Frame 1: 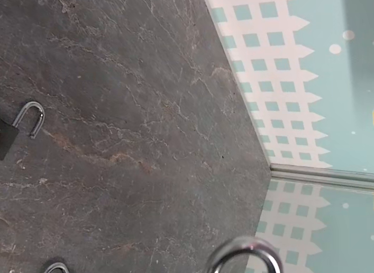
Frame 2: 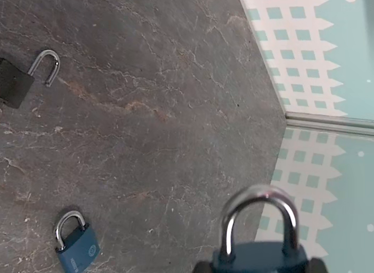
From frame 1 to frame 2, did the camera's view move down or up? down
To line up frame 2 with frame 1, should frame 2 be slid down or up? down
